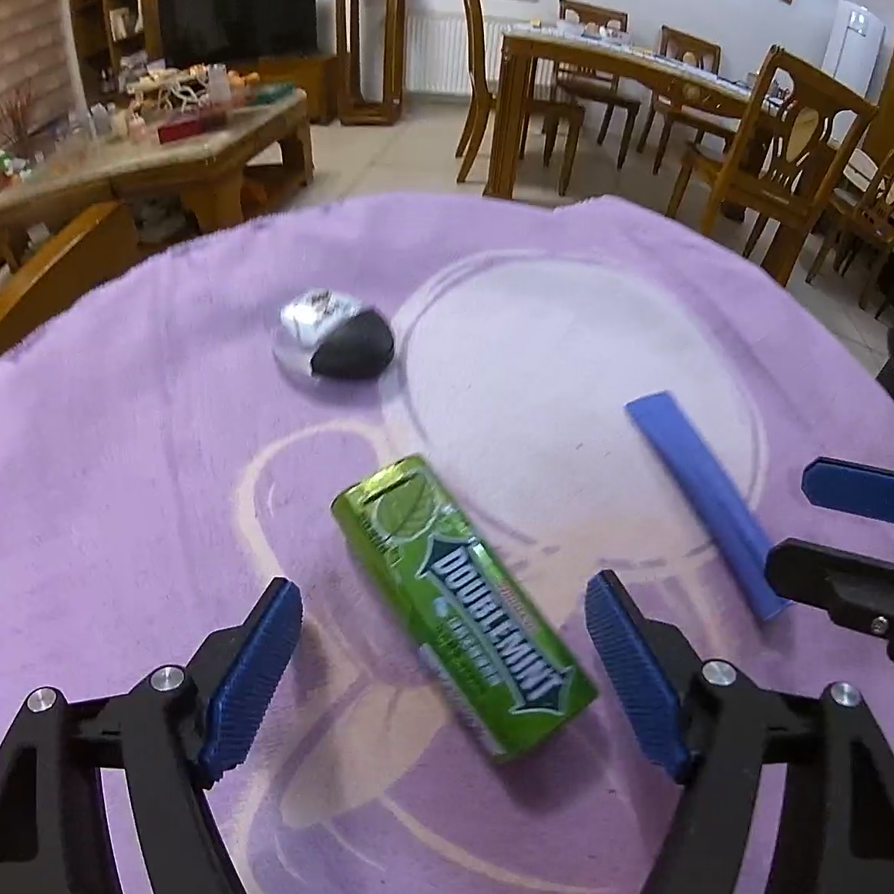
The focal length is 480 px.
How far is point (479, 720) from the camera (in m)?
0.10
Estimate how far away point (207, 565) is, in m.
0.13
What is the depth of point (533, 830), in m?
0.09
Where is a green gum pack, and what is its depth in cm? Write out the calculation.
Pixel: (463, 610)
Endpoints: (413, 639), (506, 569)
Size in the image = sqrt((506 - 413)**2 + (639 - 569)**2) = 116 px
Real size ~ 2.8 cm
Distance = focal length * real size / size in the image = 480 * 2.8 / 116 = 11.6 cm
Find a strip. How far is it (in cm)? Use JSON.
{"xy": [702, 502], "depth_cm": 14.5}
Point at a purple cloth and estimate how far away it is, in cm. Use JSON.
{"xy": [70, 486], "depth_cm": 13.4}
